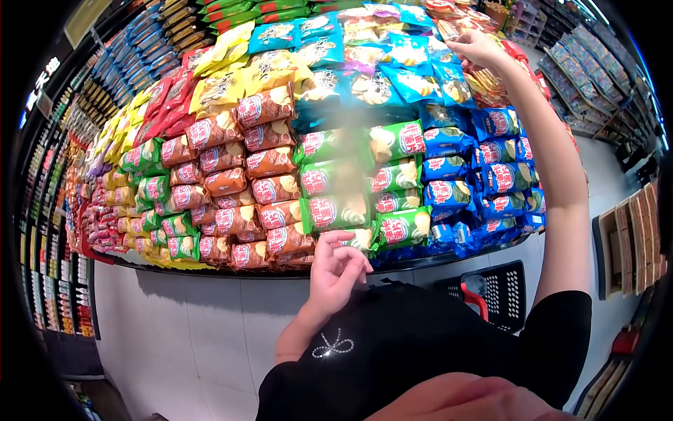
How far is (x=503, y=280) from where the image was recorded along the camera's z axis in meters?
0.938

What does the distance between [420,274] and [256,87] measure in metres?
1.382

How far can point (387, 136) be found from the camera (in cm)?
29.3

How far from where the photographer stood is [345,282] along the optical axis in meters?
0.238

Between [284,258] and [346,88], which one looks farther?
[284,258]

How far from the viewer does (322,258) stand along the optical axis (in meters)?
0.250

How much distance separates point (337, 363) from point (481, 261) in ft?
4.674

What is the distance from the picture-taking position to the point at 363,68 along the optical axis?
29.4 centimetres

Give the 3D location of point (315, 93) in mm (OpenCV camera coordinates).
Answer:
(-48, -183, 319)

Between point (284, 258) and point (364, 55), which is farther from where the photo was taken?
point (284, 258)

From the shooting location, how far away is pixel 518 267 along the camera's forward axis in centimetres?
78.8

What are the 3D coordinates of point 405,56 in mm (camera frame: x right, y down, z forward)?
(110, -267, 310)

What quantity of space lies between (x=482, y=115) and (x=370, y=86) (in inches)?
7.89

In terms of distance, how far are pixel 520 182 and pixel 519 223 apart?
0.389 feet

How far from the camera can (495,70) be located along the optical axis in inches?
7.96

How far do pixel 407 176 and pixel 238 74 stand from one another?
1.139 ft

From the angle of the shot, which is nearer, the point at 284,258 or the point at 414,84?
the point at 414,84

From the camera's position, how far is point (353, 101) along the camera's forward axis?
30.0 cm

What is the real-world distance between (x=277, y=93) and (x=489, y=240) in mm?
543

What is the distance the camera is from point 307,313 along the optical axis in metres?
0.267

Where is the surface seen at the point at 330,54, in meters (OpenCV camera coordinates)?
(-0.024, -0.260, 0.309)
